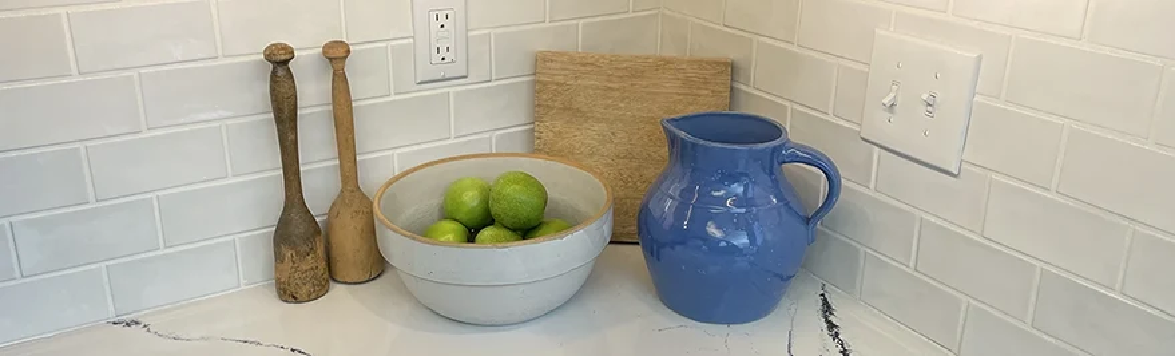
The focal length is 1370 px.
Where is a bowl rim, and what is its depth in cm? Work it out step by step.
Position in the image: (500, 244)
Opposite edges: (372, 206), (610, 196)
Apparent size = √((610 − 372)² + (206 − 196)²) = 238 px
Physical size ≈ 23.8 cm
Depth = focal length × physical size ÷ apparent size = 1370 × 23.8 ÷ 238 = 137.0 cm
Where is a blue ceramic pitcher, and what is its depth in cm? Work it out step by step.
Position in the image: (729, 217)
Opposite edges: (705, 321), (750, 115)
Apparent size = √((750 − 705)² + (321 − 115)²) = 211 px
Physical size ≈ 20.8 cm
Depth = focal length × physical size ÷ apparent size = 1370 × 20.8 ÷ 211 = 135.1 cm
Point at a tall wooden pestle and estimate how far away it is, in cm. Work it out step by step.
Position in the image: (294, 212)
Opposite edges: (278, 43), (302, 300)
Apparent size = √((302 − 278)² + (300 − 43)²) = 258 px
Physical size ≈ 26.6 cm
Depth = focal length × physical size ÷ apparent size = 1370 × 26.6 ÷ 258 = 141.2 cm
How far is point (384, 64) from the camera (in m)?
1.466
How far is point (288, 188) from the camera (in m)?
1.402
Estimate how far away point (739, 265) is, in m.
1.346
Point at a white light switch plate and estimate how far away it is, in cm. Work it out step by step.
Position in the image: (913, 95)
Opposite edges: (902, 35), (939, 169)
Apparent size = √((939 − 902)² + (169 − 35)²) = 139 px
Physical size ≈ 13.2 cm
Depth = focal length × physical size ÷ apparent size = 1370 × 13.2 ÷ 139 = 130.1 cm
